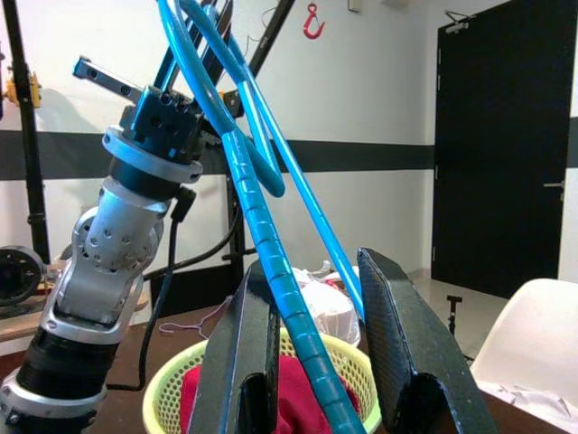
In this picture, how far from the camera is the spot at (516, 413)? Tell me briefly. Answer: From the viewpoint of this photo, the spot at (516, 413) is 512 mm away.
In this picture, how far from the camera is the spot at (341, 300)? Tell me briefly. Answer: From the viewpoint of this photo, the spot at (341, 300) is 737 mm away.
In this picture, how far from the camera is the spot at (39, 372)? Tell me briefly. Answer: From the viewpoint of this photo, the spot at (39, 372) is 244 mm away.
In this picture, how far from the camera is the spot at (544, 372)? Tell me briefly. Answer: From the viewpoint of this photo, the spot at (544, 372) is 904 mm away.
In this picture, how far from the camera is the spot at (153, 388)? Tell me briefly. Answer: From the viewpoint of this photo, the spot at (153, 388) is 491 mm away.
